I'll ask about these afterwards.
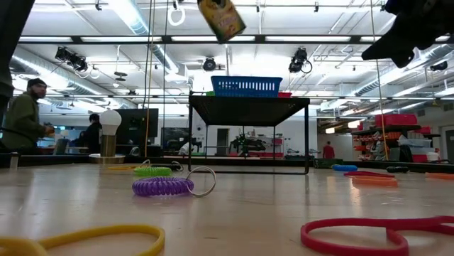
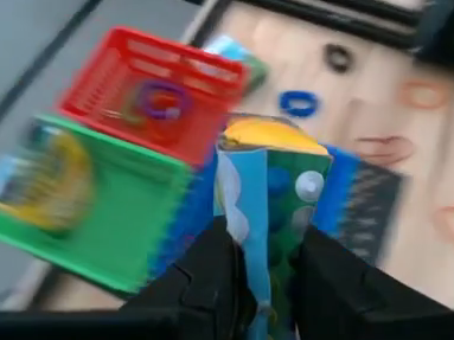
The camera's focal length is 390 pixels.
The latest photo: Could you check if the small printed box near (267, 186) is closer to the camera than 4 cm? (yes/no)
no
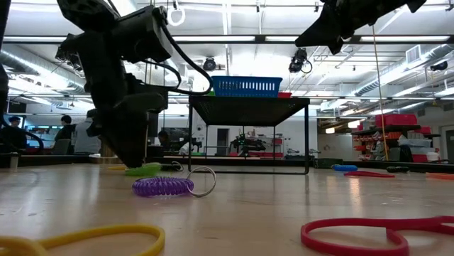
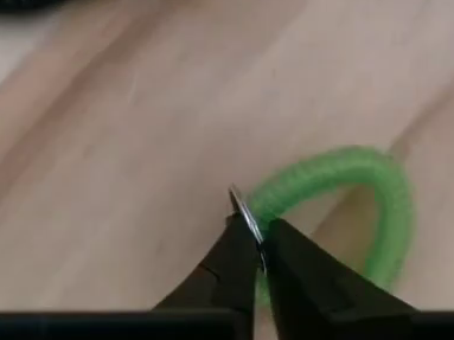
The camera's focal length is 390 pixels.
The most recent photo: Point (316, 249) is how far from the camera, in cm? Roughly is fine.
8 cm
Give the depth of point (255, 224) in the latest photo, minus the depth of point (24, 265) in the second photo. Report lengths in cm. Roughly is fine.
-122 cm
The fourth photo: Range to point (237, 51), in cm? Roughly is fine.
11 cm
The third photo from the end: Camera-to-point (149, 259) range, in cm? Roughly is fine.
29 cm
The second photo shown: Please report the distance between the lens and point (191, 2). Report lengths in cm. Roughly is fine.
180 cm
